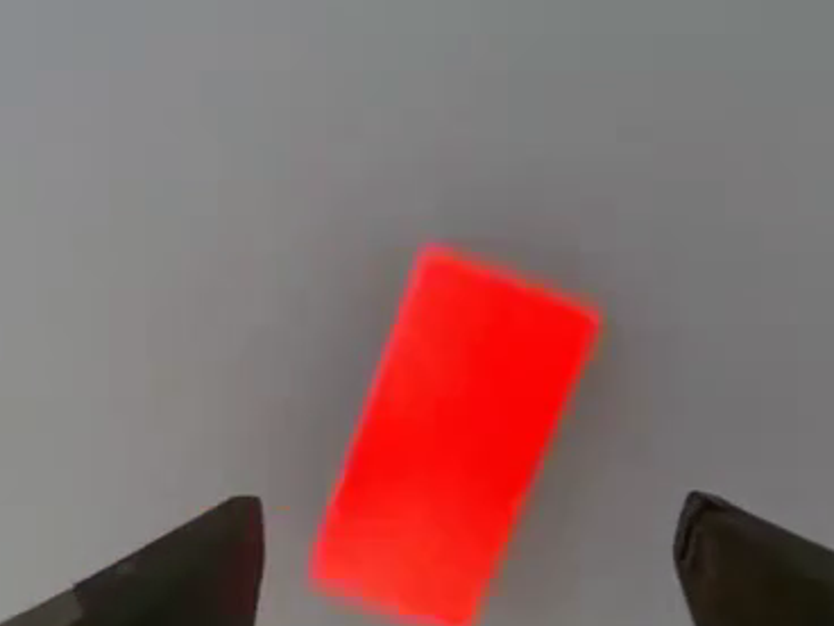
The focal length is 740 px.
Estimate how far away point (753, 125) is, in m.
0.11
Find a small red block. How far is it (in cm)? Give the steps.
Location: (492, 339)
Opposite edges: (388, 614), (514, 278)
Size in the image = √((514 − 388)² + (614 − 278)²) = 359 px
True size ≈ 5.9 cm
Distance = focal length × true size ÷ size in the image = 740 × 5.9 ÷ 359 = 12.2 cm
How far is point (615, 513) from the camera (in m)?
0.13
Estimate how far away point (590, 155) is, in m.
0.12
